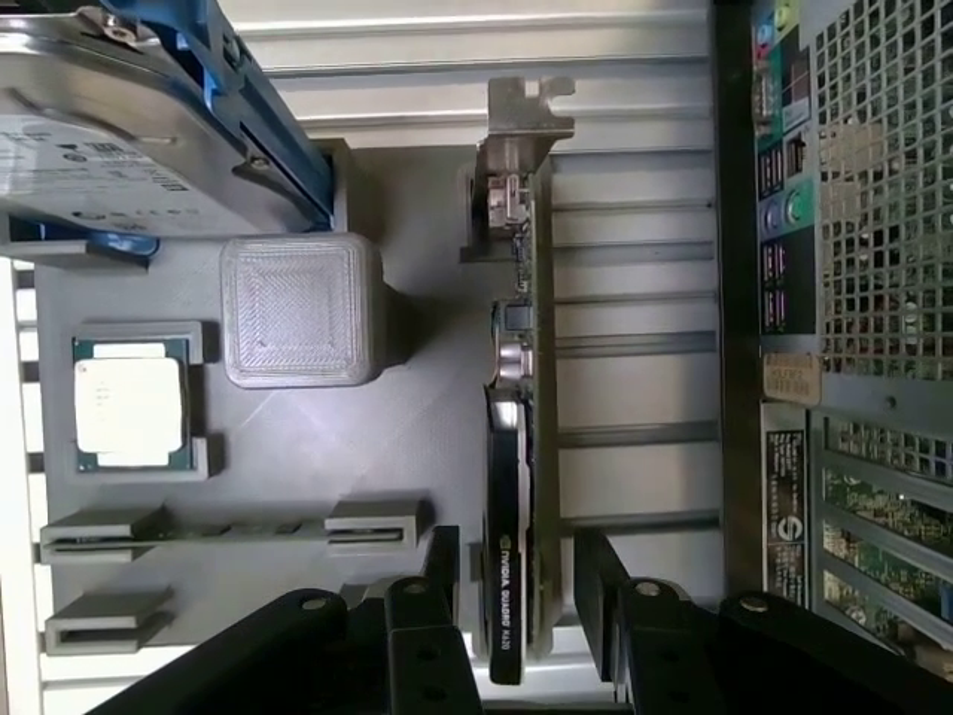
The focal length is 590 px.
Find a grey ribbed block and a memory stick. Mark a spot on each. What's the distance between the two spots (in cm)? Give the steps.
Grey ribbed block: at (300, 312), depth ≈ 10.8 cm
Memory stick: at (225, 525), depth ≈ 24.8 cm
Difference across the image ≈ 10.7 cm
Depth difference = 24.8 - 10.8 = 14.0 cm
Straight-line distance = √(difference across the image² + depth difference²) = √(10.7² + 14.0²) = 17.6 cm
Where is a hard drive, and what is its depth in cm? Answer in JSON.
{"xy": [121, 105], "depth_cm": 11.9}
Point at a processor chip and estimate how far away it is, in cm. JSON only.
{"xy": [136, 404], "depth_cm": 23.1}
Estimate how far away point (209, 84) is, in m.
0.113
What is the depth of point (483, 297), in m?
0.246
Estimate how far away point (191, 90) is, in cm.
11.5
